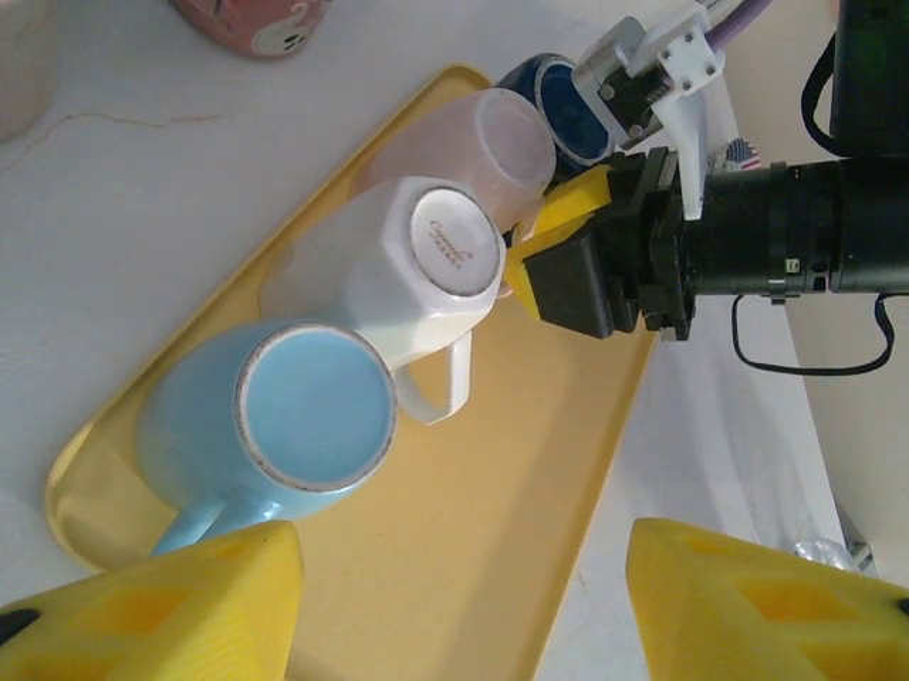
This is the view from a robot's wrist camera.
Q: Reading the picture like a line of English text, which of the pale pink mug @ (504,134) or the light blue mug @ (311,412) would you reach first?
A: the light blue mug
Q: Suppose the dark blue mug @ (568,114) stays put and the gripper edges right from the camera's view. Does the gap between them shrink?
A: yes
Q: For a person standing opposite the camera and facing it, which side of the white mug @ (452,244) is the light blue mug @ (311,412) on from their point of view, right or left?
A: right
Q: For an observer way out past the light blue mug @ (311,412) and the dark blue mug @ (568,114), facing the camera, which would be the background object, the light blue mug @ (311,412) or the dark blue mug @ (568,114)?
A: the light blue mug
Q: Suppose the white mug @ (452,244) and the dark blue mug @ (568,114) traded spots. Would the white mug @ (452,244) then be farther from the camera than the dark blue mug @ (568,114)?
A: yes
